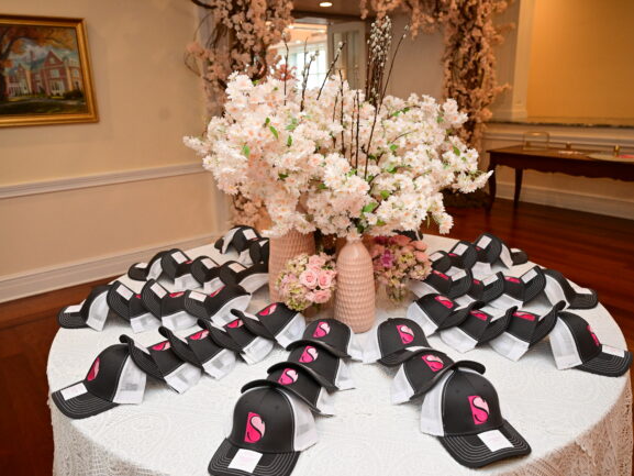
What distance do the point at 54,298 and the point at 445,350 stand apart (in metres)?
3.05

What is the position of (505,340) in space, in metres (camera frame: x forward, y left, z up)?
(1.20, -0.48, -0.26)

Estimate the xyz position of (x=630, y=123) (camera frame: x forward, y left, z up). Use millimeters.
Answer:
(4857, -3241, 1183)

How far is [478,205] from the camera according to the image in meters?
5.53

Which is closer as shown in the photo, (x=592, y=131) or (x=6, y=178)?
(x=6, y=178)

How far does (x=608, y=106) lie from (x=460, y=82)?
7.23 ft

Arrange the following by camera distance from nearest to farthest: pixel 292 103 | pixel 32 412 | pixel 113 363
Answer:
pixel 113 363 < pixel 292 103 < pixel 32 412

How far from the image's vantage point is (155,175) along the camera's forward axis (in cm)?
379

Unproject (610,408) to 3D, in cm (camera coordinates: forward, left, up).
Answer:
(99, -62, -36)

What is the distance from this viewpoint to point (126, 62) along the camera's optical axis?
137 inches

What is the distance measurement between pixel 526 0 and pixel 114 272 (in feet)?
17.2

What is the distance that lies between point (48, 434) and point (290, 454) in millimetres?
1619

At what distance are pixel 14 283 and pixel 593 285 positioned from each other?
403cm

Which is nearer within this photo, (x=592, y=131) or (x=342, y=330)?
(x=342, y=330)

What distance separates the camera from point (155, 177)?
379cm

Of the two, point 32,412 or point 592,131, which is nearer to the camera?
point 32,412

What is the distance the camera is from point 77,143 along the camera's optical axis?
3.40 m

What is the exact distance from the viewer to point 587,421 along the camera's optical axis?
3.11 feet

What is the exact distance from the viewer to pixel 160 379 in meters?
1.08

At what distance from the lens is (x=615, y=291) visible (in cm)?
314

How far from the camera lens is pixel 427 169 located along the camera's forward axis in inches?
49.7

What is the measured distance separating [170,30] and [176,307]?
2941 millimetres

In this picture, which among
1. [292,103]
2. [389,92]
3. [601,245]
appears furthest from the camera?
[389,92]
